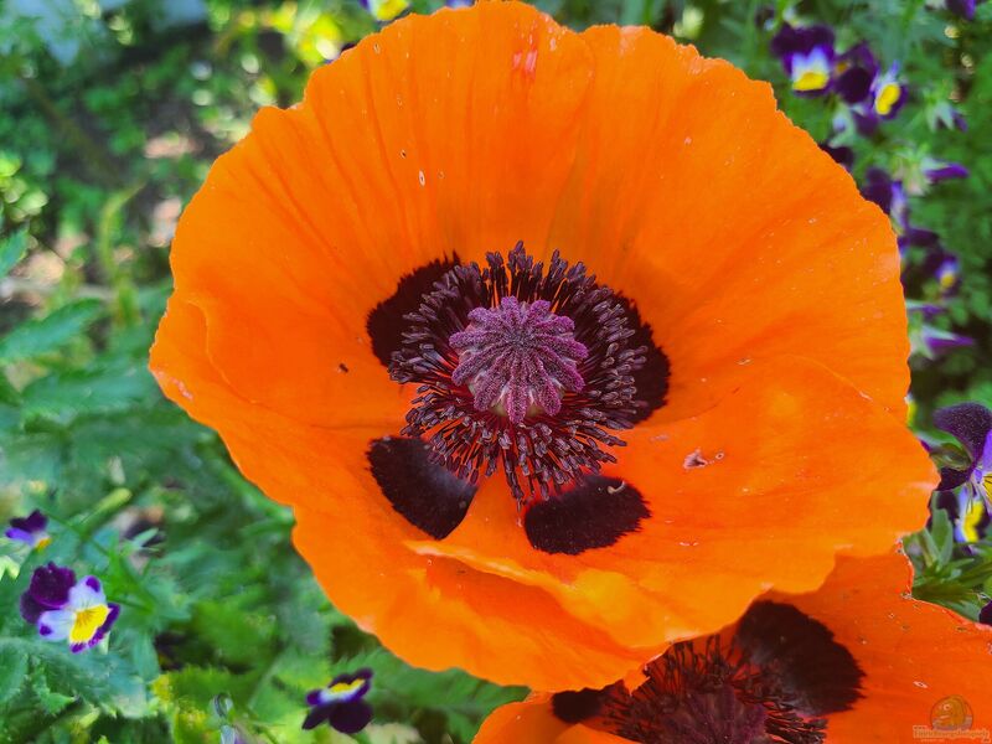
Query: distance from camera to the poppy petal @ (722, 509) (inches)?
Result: Approximately 9.9 in.
